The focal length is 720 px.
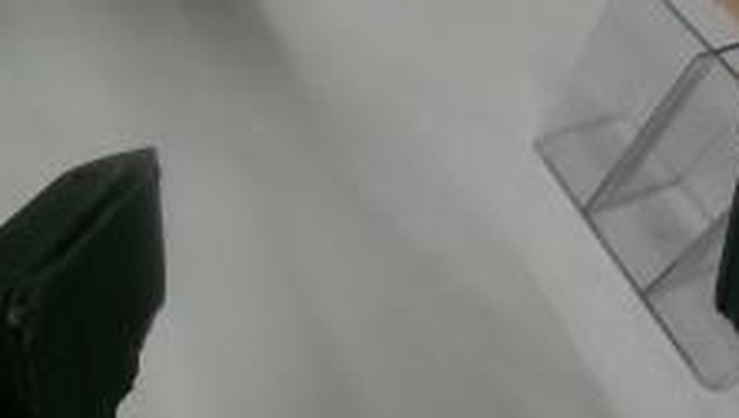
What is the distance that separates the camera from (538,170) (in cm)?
31.7

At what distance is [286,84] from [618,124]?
142 mm

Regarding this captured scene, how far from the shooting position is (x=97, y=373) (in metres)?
0.076

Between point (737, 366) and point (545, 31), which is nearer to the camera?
point (737, 366)

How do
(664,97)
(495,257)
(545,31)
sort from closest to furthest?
(664,97) → (495,257) → (545,31)

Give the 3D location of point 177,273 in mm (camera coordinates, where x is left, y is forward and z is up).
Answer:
(69, 261, -23)

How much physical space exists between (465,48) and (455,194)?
9.0 cm

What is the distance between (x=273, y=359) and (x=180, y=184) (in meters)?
0.080

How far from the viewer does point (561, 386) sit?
262mm

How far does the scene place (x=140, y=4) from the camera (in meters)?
0.331

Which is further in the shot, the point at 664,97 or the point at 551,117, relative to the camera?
the point at 551,117

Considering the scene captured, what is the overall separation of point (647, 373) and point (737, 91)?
0.111 metres

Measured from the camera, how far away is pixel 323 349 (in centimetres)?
25.5

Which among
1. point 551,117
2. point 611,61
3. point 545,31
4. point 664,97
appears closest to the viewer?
point 664,97

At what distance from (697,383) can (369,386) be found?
12.4cm

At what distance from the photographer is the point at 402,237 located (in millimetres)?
285

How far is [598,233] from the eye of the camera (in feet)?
0.990

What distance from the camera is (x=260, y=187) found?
287 mm

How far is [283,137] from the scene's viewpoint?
0.303 metres

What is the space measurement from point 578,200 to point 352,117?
0.338 feet

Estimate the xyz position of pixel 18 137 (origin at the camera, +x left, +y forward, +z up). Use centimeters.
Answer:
(13.8, 28.1, 2.8)

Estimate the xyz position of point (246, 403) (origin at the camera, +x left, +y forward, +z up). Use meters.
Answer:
(0.040, 0.240, -0.063)

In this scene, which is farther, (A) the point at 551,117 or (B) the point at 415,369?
(A) the point at 551,117
